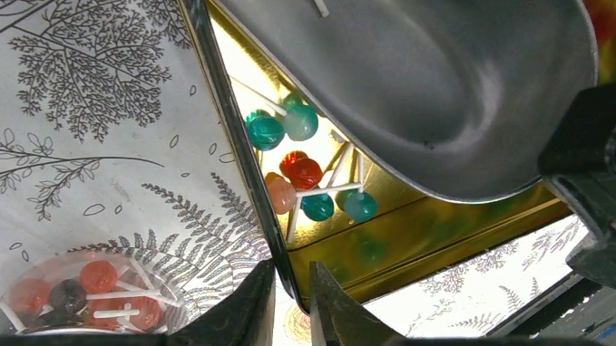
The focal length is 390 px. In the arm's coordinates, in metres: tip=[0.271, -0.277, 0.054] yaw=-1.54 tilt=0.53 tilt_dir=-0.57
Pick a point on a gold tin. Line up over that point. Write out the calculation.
Gold tin: at (420, 239)
Where the gripper would land: (265, 223)
Offset right in the picture ≈ 0.065 m
Offset up in the picture ≈ -0.003 m
Picture right, in the arm's axes = (cos(yaw), sin(yaw)) = (cos(-1.54), sin(-1.54)) = (0.031, -1.000)
Picture up, in the arm's axes = (-sin(yaw), cos(yaw)) = (1.000, 0.031)
Move = offset right × picture right + offset up × picture up = 0.065 × (0.031, -1.000) + (-0.003) × (1.000, 0.031) = (-0.001, -0.065) m
New position = tip + move = (0.271, -0.277) + (-0.001, -0.065) = (0.270, -0.342) m
Length of the move = √((-0.001)² + (-0.065)²) = 0.065 m
Already lined up (within 0.02 m)? 0.065 ≥ 0.02, so no
